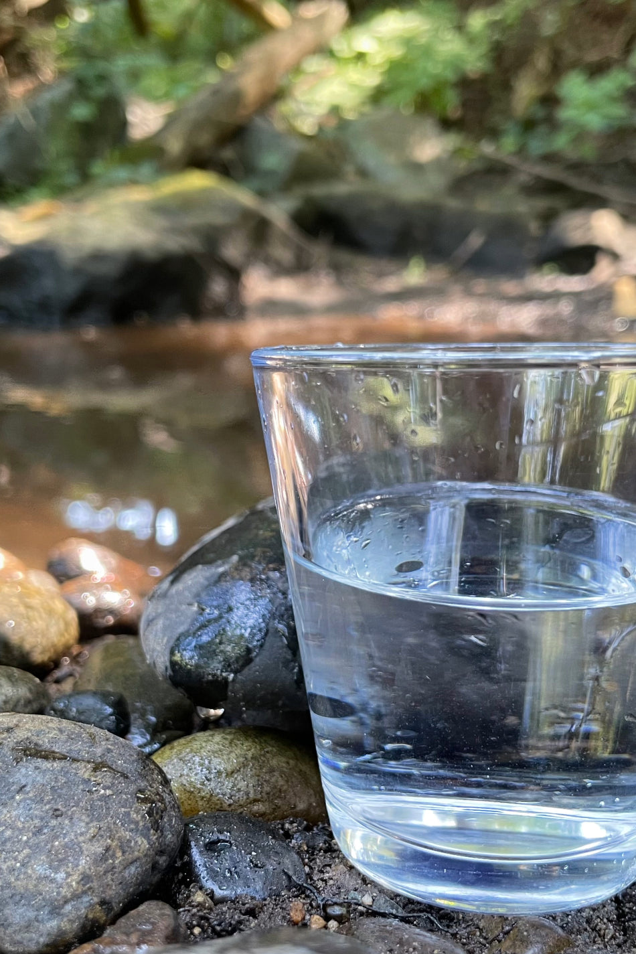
Estimate the distance that separates the tan colored stone at (244, 774) and the large round gray rock at (231, 625). Answer in millimeters. A rough figure will do. Return JSON.
Answer:
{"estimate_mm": 39}
Out of the wet rock at (416, 226) and the large round gray rock at (231, 625), which one is the farther away? Return JSON.
Answer:
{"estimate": "wet rock"}
